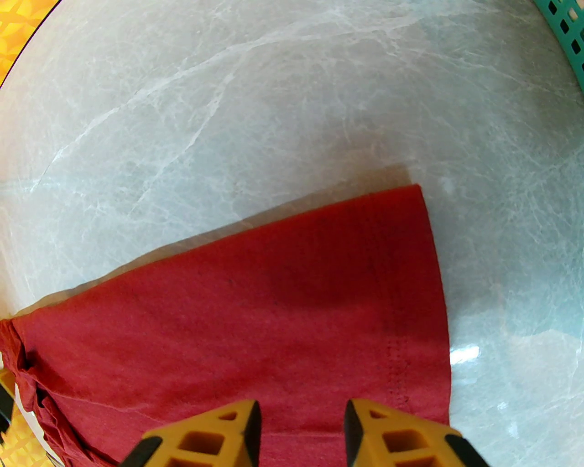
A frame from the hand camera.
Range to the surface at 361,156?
111mm, roughly.
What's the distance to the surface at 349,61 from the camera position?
Somewhere near 104mm.
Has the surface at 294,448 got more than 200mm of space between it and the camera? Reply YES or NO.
NO
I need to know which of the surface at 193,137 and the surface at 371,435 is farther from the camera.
The surface at 193,137, it's more distant.
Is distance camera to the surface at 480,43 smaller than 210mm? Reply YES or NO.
YES
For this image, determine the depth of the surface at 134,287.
146mm.
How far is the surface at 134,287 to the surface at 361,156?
I get 128mm.
